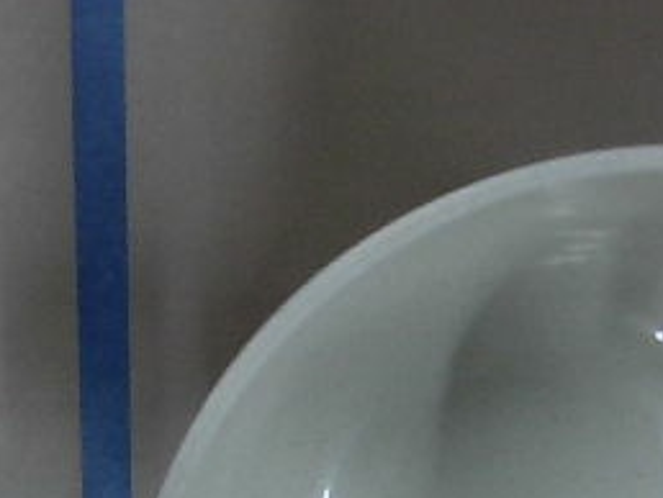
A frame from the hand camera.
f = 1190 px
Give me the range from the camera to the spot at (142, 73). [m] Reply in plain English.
The z-distance from the camera to the spot at (142, 73) is 0.221 m.
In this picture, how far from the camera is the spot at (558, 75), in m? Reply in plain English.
From the lens, the spot at (558, 75) is about 0.231 m away.
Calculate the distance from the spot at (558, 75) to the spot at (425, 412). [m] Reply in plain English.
The spot at (558, 75) and the spot at (425, 412) sit about 0.069 m from each other.
